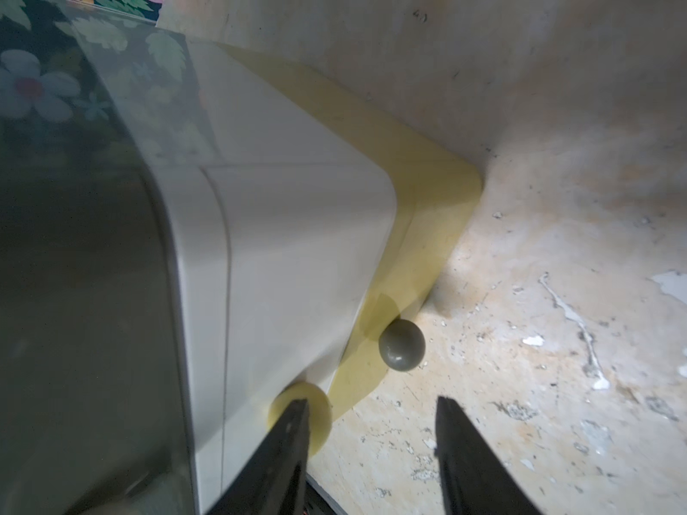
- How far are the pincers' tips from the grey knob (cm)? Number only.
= 7.5
